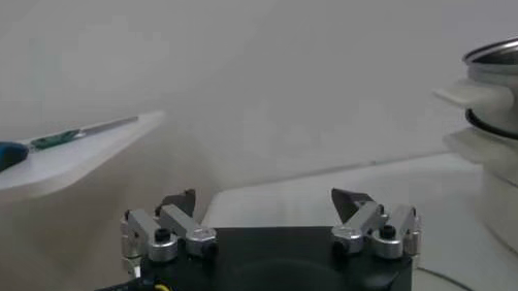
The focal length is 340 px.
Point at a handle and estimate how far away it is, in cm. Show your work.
Location: (468, 94)
Edges: (439, 88), (513, 103)
Size in pixels = √((513 - 439)² + (103 - 88)²) = 76 px
Real size ≈ 7.3 cm
Distance from the camera = focal length × real size / size in pixels = 340 × 7.3 / 76 = 32.7 cm
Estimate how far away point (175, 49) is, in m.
0.659
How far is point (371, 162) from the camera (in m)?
0.693
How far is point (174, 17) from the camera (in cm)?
64.5
